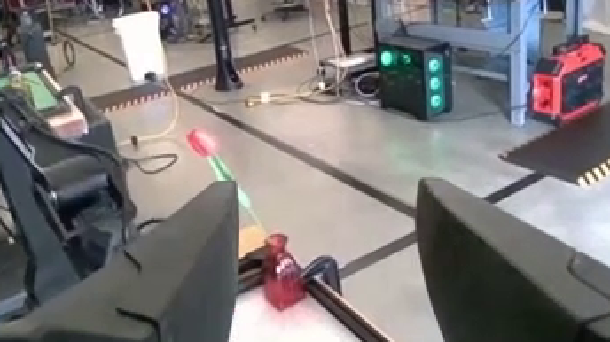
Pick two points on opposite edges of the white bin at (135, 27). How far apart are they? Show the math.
Physical size ≈ 57.8 cm
Edges: (134, 13), (145, 75)
Apparent size = √((145 − 134)² + (75 − 13)²) = 63 px
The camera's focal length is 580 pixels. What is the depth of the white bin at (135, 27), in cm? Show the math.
Distance = focal length × physical size / apparent size = 580 × 57.8 / 63 = 532.1 cm
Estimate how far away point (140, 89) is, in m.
5.277
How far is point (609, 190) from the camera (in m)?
2.630
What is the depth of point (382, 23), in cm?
416.3
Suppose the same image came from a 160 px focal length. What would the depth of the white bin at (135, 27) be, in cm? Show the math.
Distance = focal length × physical size / apparent size = 160 × 57.8 / 63 = 146.8 cm
